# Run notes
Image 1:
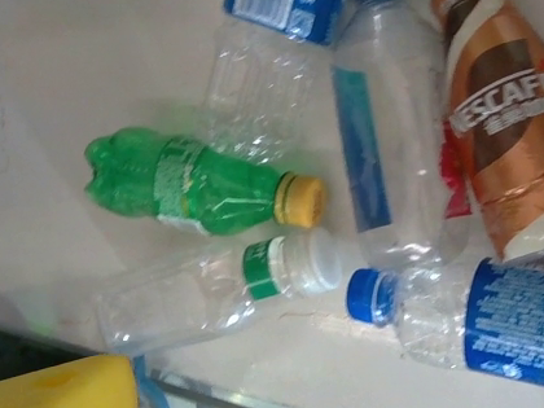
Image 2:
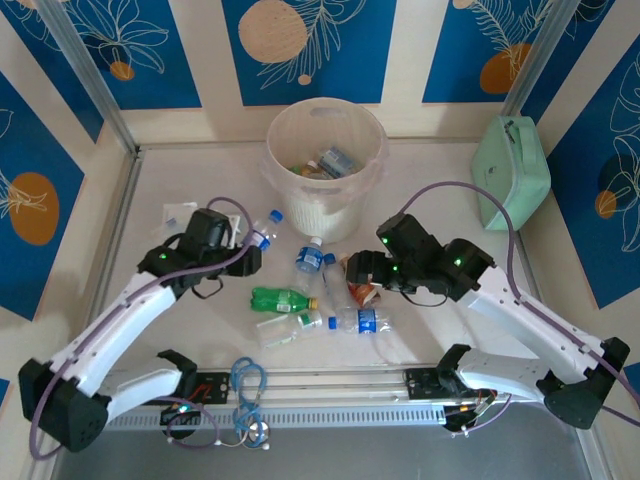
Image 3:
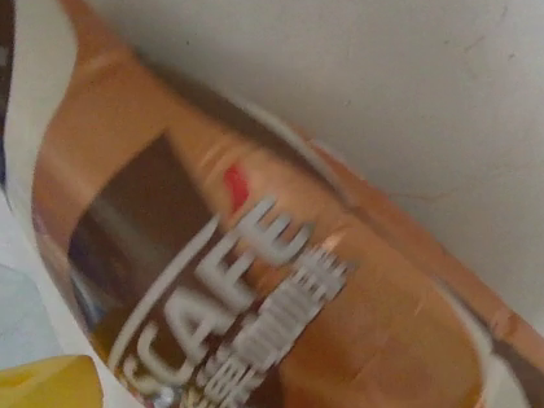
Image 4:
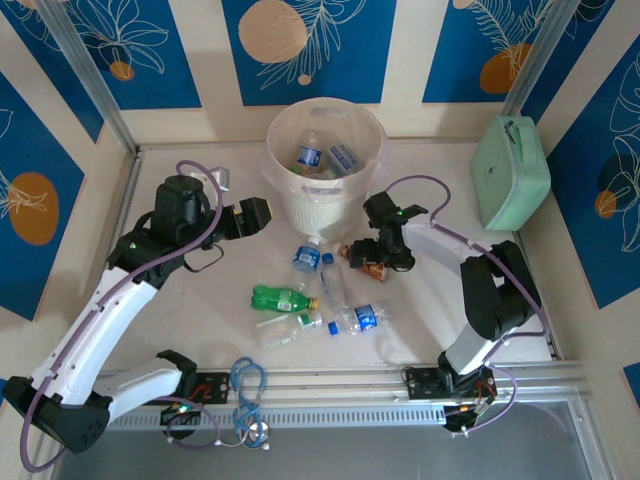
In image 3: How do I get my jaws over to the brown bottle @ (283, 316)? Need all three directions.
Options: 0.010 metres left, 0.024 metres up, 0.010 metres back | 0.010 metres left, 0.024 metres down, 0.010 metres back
0.010 metres left, 0.024 metres up, 0.010 metres back
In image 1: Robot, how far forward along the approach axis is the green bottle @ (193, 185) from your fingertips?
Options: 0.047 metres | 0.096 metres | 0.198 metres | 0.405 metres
0.198 metres
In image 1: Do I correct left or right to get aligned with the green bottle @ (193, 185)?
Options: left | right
left
